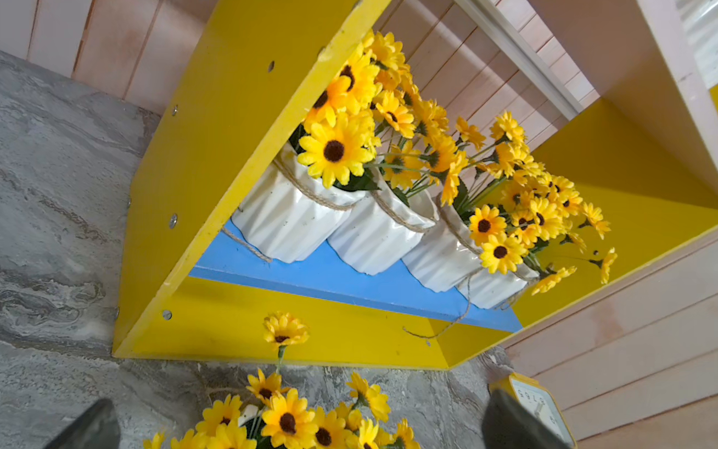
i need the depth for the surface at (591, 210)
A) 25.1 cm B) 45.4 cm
B
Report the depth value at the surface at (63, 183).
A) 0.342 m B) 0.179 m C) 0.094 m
A
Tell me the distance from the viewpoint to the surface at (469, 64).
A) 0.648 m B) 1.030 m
A
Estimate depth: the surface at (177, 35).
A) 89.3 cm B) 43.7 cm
B
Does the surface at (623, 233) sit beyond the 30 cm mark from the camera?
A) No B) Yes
B
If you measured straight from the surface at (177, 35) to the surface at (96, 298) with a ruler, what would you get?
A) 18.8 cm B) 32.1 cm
B
